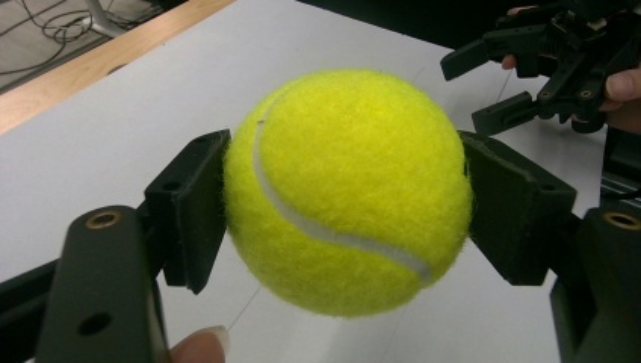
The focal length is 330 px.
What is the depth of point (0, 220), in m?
0.26
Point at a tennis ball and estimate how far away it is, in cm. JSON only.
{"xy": [348, 191], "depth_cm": 7.8}
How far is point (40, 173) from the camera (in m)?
0.28
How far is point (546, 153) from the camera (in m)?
0.32
